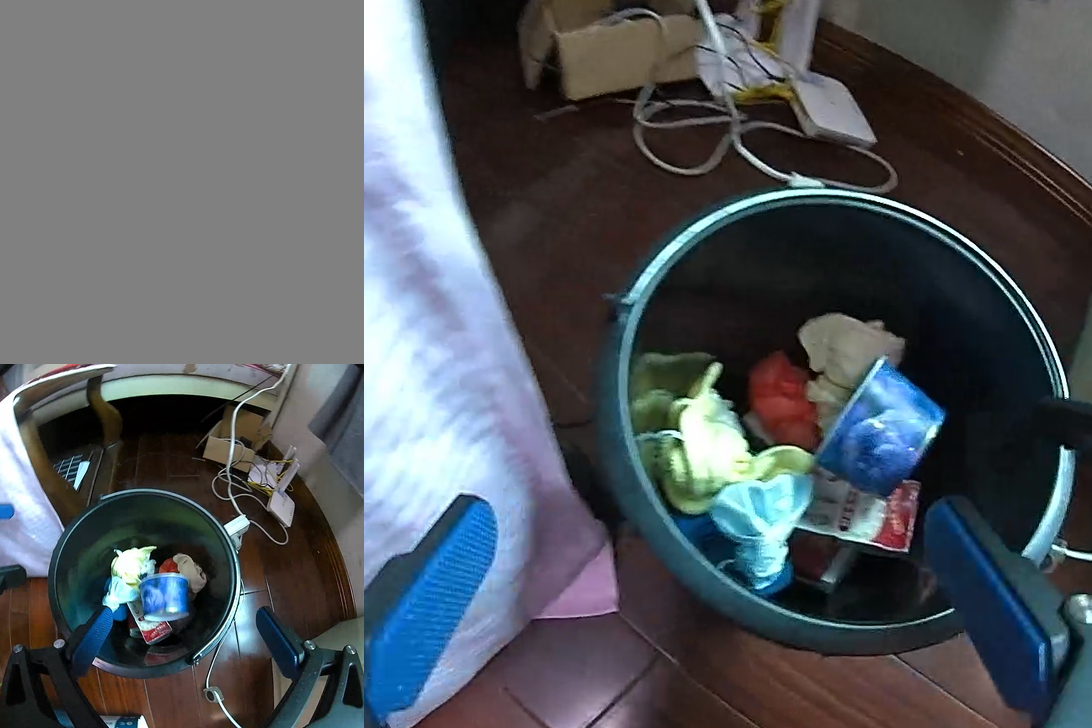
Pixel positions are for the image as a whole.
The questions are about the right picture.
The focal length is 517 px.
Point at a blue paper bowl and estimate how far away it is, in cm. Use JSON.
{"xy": [881, 427], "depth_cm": 27.6}
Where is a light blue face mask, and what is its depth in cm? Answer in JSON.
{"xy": [759, 519], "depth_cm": 29.5}
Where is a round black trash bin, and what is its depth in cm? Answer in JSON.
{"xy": [998, 300], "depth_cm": 26.2}
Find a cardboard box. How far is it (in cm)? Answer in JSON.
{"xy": [604, 39], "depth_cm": 59.4}
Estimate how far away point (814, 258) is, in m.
0.312
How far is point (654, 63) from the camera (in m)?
0.643
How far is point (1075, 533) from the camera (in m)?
0.429
